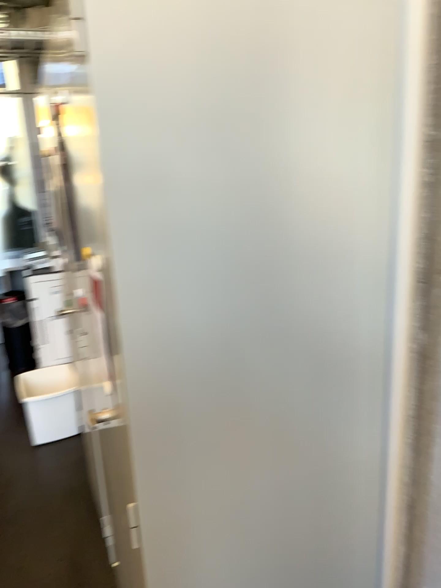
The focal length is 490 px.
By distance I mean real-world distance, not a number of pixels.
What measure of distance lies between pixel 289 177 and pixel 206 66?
206mm

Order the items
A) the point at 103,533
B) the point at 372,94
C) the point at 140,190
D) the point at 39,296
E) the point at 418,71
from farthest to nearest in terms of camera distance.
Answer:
the point at 39,296, the point at 103,533, the point at 372,94, the point at 418,71, the point at 140,190

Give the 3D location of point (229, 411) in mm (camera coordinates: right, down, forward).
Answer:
(17, 213, 843)

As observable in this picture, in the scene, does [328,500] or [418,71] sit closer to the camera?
[418,71]

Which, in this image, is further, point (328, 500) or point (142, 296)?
point (328, 500)

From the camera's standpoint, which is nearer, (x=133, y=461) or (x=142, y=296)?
(x=142, y=296)

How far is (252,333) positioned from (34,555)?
1795mm

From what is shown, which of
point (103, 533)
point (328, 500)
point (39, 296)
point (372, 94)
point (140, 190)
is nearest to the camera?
point (140, 190)

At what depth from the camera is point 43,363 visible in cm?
318

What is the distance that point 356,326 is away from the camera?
2.99 ft

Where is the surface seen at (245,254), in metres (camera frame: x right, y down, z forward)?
(0.04, -0.05, 0.78)

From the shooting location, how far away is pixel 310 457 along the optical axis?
930mm

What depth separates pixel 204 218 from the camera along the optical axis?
29.5 inches

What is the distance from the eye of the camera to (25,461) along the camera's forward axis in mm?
2686

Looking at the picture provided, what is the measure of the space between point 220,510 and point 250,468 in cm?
9

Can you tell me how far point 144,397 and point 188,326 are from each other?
135 mm

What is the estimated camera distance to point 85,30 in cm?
64

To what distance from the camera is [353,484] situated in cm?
100

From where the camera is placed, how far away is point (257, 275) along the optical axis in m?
0.80

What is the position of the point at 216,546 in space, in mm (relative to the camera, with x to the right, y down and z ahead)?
(-7, 479, 904)

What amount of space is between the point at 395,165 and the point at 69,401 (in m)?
2.53

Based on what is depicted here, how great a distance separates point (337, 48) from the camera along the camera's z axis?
77 cm

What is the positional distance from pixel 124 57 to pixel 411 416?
30.2 inches
